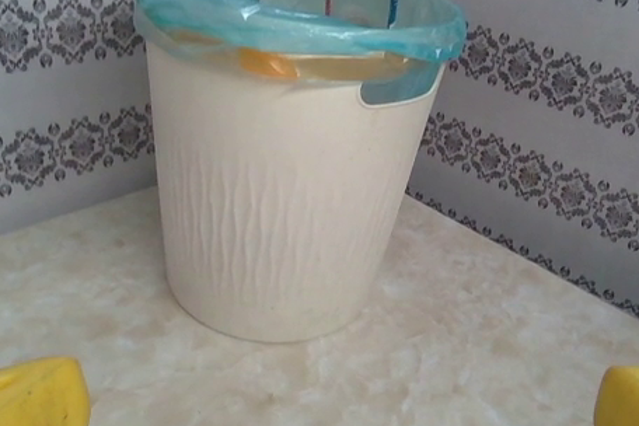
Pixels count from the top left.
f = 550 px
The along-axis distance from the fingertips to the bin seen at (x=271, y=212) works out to 12 inches.
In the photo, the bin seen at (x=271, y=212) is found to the left of the gripper.
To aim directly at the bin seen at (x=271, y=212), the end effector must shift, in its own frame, down.
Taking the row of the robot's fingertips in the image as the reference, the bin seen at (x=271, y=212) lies above it.
